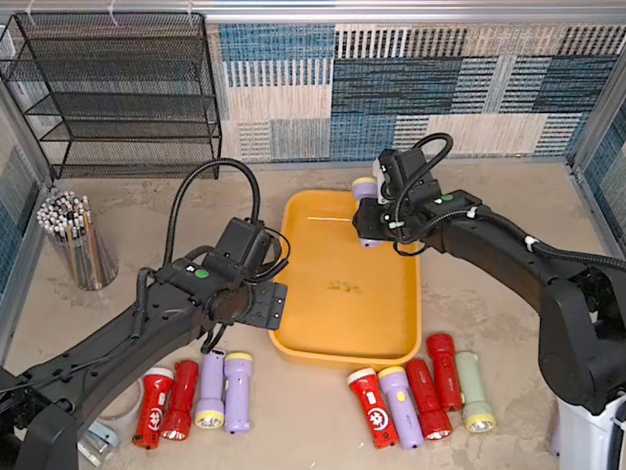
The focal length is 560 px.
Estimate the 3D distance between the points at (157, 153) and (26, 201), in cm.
28.9
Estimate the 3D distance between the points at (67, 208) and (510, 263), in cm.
67.8
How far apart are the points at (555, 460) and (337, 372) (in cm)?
34.7
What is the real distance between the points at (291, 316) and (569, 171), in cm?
71.2
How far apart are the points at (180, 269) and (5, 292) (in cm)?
65.0
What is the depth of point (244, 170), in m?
0.731
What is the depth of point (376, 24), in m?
1.014
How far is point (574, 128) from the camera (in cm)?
120.4
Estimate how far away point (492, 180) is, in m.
1.196
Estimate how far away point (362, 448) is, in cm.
85.4
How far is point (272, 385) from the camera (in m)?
0.909
